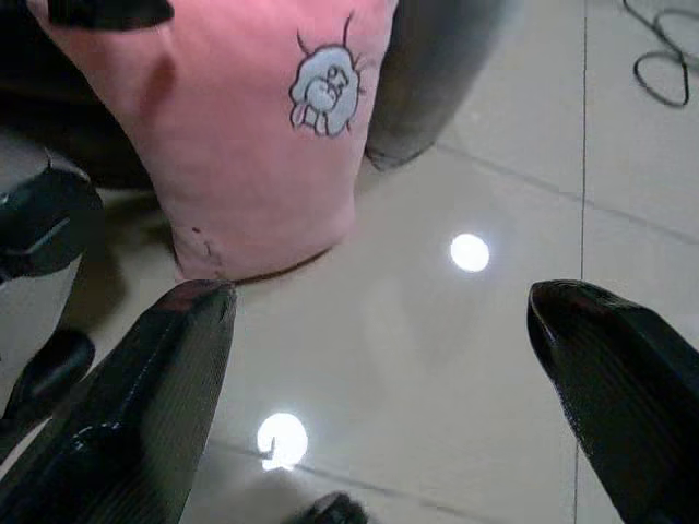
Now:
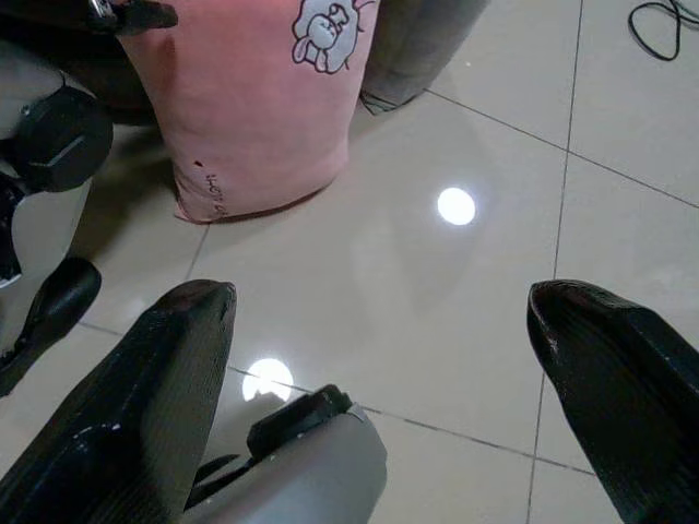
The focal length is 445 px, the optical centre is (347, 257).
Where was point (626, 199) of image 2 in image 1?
[649, 248]
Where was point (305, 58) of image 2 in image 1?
[303, 122]
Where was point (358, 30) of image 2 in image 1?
[359, 92]
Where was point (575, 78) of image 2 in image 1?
[584, 126]
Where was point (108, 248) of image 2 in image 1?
[103, 318]
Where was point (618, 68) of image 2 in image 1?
[628, 115]
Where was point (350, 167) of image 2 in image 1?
[357, 224]
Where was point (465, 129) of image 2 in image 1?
[475, 181]
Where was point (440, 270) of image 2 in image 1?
[456, 330]
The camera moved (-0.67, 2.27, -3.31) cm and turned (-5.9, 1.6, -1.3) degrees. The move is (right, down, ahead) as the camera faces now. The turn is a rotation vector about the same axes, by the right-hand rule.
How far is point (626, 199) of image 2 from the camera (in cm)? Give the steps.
Match in image 1: (649, 248)
Lens distortion: small
With the camera's turn undone = (649, 248) rotated by (5.9, -1.6, 1.3) degrees = (634, 209)
Disparity in y = 209 − 199 = 10 px
Pixels from centre = 209 − 257 = -48 px
Depth = (focal length × move down − pixels from centre × move ahead) / disparity = (445 × 2.27 − (-48) × (-3.31)) / 10 = (1010.15 − 158.88) / 10 = 851.27 / 10 = 85.1 cm
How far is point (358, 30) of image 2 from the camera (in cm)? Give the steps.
Match in image 1: (359, 92)
Lens distortion: small
With the camera's turn undone = (359, 92) rotated by (5.9, -1.6, 1.3) degrees = (351, 38)
Disparity in y = 38 − 30 = 8 px, too small to triangulate
Estimated depth ≈ 41.1 cm
